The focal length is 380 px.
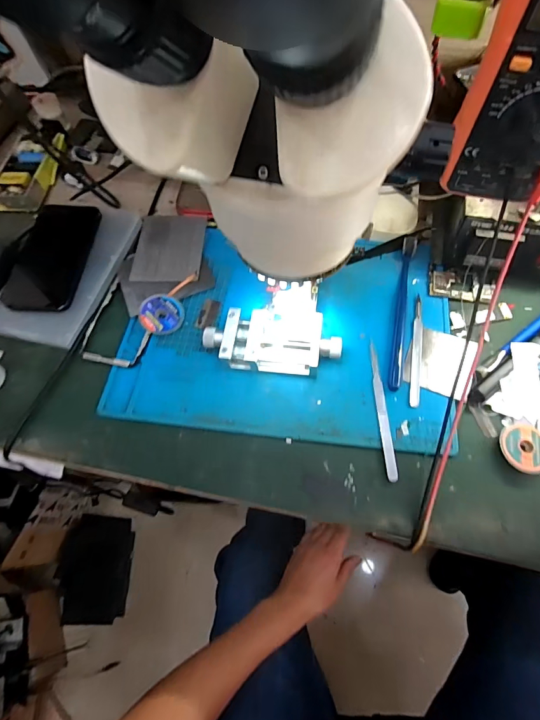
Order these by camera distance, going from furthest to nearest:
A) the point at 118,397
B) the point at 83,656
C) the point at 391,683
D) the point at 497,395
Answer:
the point at 83,656 → the point at 391,683 → the point at 118,397 → the point at 497,395

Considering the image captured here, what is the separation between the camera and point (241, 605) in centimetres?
52.7

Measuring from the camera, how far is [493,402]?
356 millimetres

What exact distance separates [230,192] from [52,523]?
1.05 metres

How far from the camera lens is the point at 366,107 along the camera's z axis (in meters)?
0.12

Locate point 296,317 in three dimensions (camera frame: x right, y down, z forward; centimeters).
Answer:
(2.8, -4.5, 38.7)

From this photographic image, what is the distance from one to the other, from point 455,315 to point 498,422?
11.9 cm

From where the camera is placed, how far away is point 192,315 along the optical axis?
1.401 ft

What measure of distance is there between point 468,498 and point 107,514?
100.0cm

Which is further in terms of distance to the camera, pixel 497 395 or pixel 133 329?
pixel 133 329

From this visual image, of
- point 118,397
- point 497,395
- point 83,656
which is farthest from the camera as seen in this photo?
point 83,656

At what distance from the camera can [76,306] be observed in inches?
17.04

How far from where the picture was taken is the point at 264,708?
46.7 cm

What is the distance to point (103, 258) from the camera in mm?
454

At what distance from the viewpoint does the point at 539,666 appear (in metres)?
0.46

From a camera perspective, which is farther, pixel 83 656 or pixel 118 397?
pixel 83 656

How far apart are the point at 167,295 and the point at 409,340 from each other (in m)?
0.27

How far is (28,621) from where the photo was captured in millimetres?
921

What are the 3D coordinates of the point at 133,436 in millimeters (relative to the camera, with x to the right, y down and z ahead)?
(-130, 73, 384)

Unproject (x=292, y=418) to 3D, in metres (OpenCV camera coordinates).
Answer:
(0.023, 0.056, 0.369)

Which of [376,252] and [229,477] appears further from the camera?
[376,252]

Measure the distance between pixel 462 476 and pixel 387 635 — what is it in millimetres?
791

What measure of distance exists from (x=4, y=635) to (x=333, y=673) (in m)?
0.71
